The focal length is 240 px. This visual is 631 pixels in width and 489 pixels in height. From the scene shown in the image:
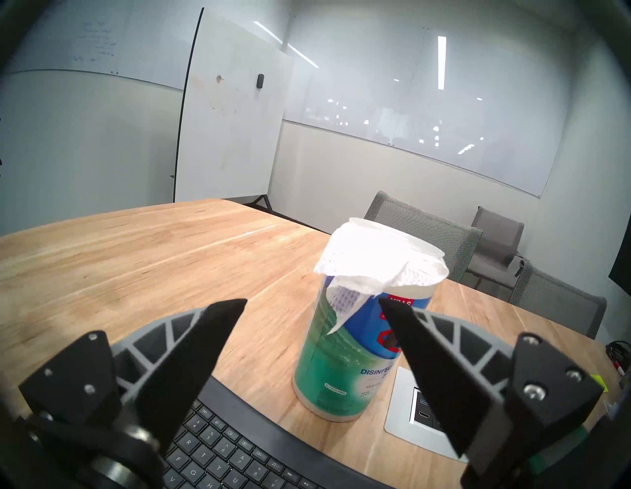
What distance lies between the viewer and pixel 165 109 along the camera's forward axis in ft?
5.409

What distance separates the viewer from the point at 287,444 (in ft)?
0.660

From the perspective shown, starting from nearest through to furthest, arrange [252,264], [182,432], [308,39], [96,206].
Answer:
[182,432], [252,264], [96,206], [308,39]

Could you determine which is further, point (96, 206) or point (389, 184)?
point (389, 184)

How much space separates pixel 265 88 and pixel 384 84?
1.142 m

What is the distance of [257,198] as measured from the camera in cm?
289.6

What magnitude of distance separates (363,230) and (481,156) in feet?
7.914

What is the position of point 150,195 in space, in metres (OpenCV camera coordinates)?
(-1.312, -0.354, 1.824)

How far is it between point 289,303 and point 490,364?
39.9 centimetres

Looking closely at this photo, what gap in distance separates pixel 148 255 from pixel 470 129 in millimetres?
2529

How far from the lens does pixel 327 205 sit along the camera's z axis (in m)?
2.686

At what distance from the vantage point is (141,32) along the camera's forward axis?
3.962ft

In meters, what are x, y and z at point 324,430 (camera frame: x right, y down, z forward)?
(0.014, 0.214, 0.242)

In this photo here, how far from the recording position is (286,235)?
2.467ft

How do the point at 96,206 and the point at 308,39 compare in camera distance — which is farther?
the point at 308,39

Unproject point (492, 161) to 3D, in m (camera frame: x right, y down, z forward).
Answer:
(1.621, -0.698, 1.948)

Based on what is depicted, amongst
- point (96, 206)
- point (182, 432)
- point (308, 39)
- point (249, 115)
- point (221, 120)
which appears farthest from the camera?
point (308, 39)

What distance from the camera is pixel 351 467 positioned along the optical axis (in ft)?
0.675

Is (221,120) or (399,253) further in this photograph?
(221,120)

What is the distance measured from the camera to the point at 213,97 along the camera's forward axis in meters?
1.715

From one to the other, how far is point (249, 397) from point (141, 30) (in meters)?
2.101

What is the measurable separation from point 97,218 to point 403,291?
717mm

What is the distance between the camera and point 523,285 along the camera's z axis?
0.707m
